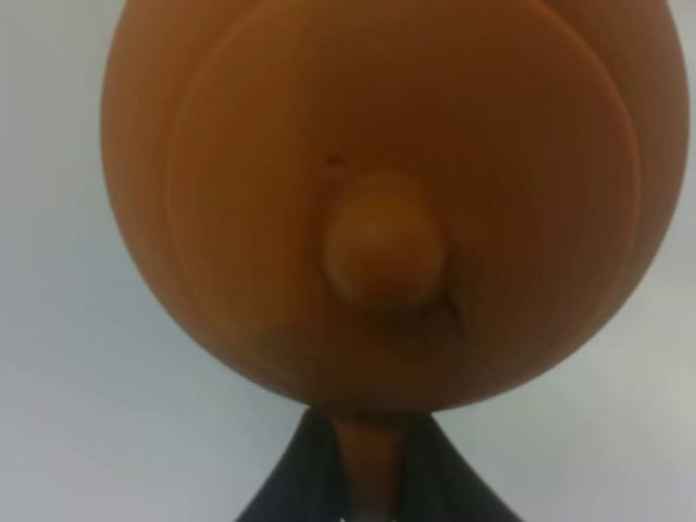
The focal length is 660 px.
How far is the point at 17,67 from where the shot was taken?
27.0 cm

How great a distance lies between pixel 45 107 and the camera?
273 mm

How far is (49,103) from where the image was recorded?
0.273 metres

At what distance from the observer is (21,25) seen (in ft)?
0.878
